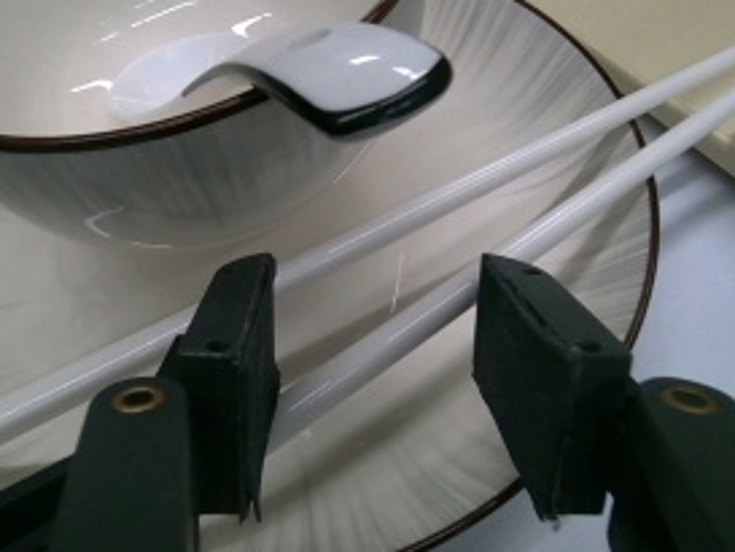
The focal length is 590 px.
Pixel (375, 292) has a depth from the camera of 5.7 inches.
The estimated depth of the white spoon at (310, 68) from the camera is 2.7 inches.
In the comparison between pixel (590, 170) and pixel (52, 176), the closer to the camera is pixel (52, 176).
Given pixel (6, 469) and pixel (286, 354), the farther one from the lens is pixel (286, 354).
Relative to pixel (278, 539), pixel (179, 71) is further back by 2.1 inches.
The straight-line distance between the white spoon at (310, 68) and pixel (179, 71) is 4.1 inches.
